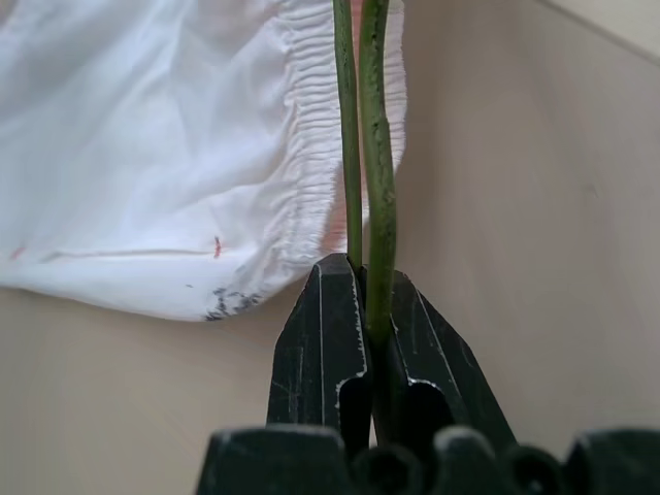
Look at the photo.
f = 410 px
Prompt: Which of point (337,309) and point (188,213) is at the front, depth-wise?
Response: point (337,309)

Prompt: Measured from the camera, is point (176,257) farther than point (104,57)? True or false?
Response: false

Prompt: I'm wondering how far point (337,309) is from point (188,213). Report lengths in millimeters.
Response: 167 mm

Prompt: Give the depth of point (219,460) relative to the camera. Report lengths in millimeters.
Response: 46 mm

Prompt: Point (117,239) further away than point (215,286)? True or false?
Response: true

